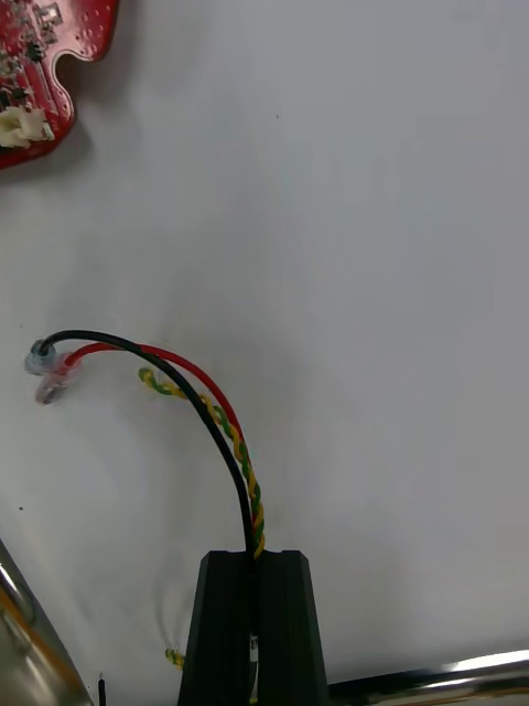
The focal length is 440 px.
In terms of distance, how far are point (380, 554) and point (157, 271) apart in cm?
11.4

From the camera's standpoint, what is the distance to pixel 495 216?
10.5 centimetres

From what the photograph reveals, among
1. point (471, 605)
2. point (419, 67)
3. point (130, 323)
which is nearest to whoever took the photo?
point (419, 67)

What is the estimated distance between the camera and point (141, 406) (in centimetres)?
12.5

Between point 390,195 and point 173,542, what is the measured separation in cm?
12.3

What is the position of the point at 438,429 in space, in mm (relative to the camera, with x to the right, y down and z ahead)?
(53, 22, 126)

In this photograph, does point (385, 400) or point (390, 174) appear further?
point (385, 400)

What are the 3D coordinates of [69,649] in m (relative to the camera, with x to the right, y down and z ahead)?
(-0.070, 0.111, 0.161)

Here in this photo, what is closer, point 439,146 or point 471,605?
point 439,146

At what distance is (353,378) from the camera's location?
0.121 meters

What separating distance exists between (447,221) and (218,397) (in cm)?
7.5

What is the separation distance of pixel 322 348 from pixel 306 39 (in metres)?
0.071

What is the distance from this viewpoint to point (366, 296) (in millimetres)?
112

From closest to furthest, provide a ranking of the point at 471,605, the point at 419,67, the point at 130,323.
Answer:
the point at 419,67, the point at 130,323, the point at 471,605

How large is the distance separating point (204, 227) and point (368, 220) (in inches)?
1.58

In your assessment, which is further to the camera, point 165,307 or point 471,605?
point 471,605

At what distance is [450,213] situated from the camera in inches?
4.14

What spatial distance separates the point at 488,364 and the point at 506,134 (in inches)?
2.26

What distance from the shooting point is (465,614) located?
0.498ft

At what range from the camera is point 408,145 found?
0.100m

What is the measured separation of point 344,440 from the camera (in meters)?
0.127

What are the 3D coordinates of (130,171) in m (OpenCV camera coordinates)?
(-0.030, -0.043, 0.103)

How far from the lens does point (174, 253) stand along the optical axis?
0.109 metres
